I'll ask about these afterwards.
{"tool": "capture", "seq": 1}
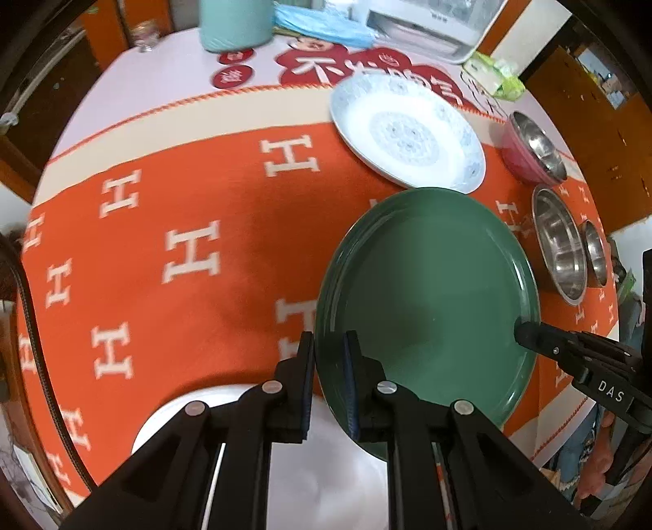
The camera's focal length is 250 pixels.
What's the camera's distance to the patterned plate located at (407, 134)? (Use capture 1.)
0.232 m

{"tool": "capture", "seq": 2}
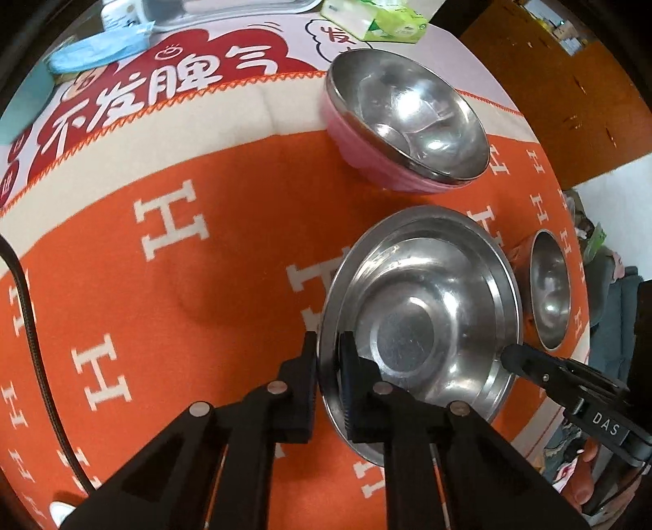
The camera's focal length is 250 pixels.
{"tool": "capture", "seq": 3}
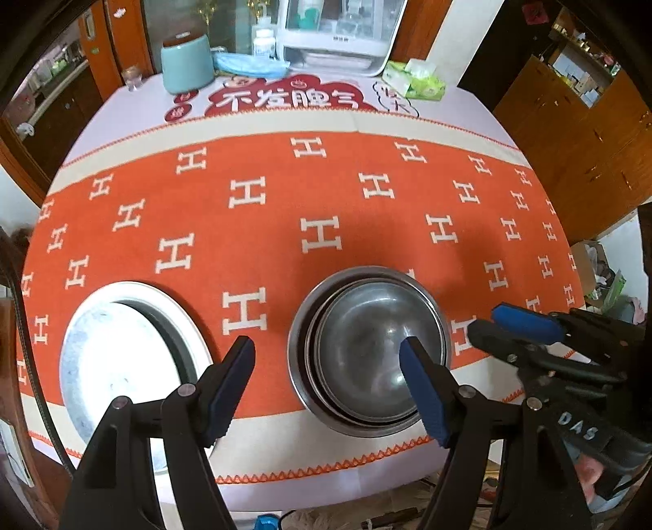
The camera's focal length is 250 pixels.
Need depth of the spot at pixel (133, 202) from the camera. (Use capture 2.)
0.130 m

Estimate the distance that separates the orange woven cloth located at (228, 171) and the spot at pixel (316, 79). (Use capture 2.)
0.133 m

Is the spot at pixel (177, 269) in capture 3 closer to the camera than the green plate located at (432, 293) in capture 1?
nope

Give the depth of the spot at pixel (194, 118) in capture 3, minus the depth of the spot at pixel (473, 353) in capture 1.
0.195 m

